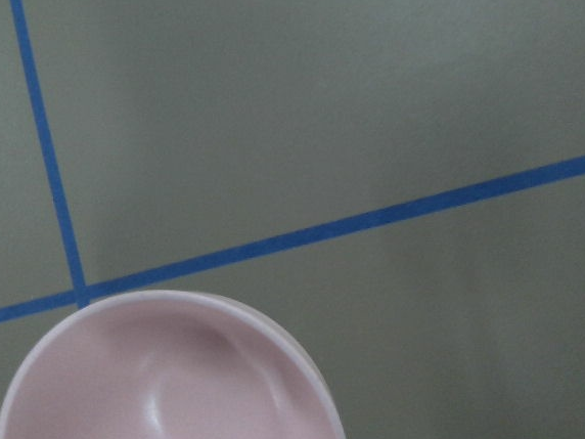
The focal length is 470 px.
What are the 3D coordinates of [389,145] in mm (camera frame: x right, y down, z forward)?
(57, -44, 278)

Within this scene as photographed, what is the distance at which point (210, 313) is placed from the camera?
19.5cm

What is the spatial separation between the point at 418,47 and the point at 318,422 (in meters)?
0.212

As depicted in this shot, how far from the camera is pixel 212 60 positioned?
306 mm

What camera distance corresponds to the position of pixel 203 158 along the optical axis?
30.7 centimetres

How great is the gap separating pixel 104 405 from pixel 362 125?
0.199 m

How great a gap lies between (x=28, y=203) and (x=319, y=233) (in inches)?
8.38

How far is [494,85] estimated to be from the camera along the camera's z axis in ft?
0.869

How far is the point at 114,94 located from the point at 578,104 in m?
0.287

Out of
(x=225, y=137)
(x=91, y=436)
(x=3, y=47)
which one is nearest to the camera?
(x=91, y=436)

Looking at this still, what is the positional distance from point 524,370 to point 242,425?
160 mm

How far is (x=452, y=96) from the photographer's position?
0.886 feet

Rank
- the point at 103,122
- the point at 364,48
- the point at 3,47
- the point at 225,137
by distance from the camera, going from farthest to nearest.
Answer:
1. the point at 3,47
2. the point at 103,122
3. the point at 225,137
4. the point at 364,48

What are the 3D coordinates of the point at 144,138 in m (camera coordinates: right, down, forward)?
(-0.099, -0.054, 0.318)

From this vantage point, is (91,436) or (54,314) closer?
(91,436)

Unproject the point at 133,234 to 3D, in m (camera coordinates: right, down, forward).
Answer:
(-0.107, 0.010, 0.320)

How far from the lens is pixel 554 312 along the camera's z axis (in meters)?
0.256

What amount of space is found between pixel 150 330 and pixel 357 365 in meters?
0.136

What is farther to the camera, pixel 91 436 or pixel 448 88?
pixel 448 88

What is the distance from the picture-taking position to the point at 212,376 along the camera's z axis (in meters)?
0.206

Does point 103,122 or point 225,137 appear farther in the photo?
point 103,122

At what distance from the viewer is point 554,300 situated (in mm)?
256

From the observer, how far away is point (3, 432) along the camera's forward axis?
6.87 inches
